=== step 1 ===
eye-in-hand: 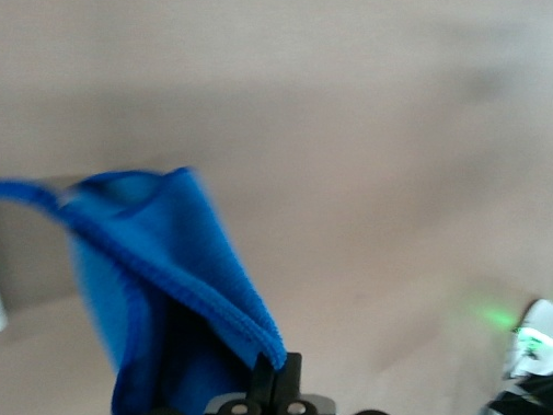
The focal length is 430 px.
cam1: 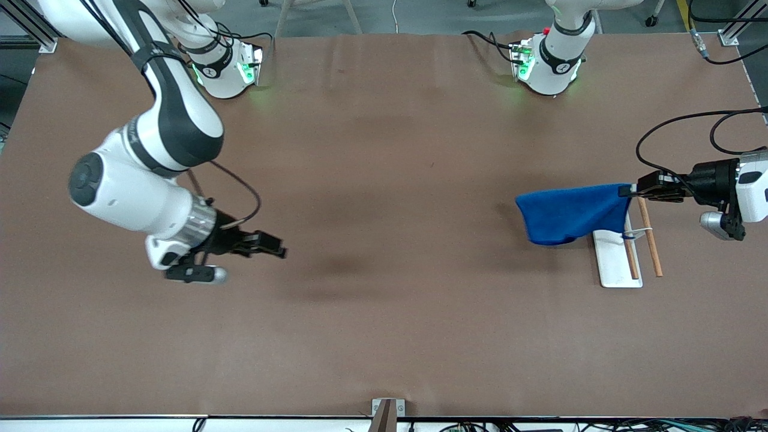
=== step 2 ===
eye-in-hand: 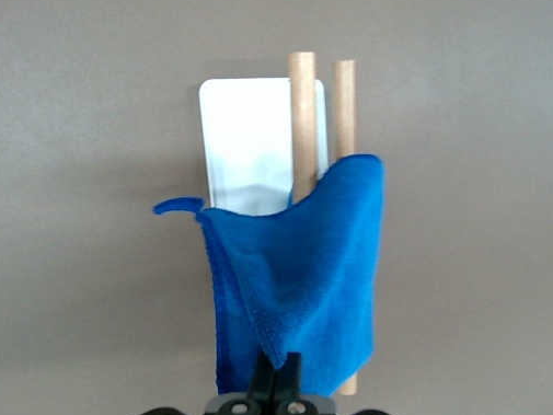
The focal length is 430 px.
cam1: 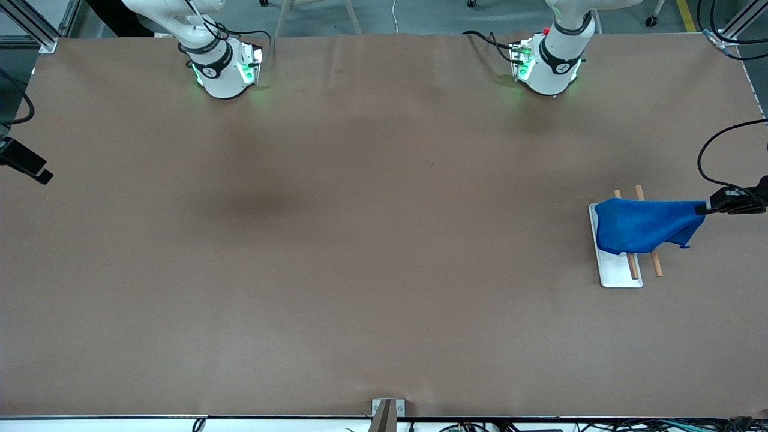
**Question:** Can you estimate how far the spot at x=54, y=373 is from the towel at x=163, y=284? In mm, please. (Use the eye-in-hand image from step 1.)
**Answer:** 347 millimetres.

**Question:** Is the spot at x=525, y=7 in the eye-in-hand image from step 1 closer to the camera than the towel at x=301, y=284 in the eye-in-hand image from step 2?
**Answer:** No.

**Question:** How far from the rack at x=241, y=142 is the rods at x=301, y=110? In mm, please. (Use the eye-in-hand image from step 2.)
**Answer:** 128 millimetres.

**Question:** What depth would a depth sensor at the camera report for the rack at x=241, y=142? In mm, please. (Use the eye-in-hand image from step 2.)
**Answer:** 359 millimetres.

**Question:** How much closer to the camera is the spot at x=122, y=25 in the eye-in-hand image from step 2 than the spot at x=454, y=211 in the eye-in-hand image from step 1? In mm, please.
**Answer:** 430 millimetres.

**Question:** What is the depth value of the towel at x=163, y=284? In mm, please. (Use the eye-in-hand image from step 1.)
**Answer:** 164 millimetres.

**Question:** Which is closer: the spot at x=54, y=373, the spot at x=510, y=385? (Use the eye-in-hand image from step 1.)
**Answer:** The spot at x=54, y=373.

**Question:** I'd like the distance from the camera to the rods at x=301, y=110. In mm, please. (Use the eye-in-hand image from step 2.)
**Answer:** 239 millimetres.

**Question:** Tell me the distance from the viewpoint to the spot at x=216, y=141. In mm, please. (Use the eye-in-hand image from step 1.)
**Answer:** 468 millimetres.

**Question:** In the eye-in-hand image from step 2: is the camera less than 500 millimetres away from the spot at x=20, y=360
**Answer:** Yes.

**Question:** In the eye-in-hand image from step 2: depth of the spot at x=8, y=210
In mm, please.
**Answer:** 321 millimetres.

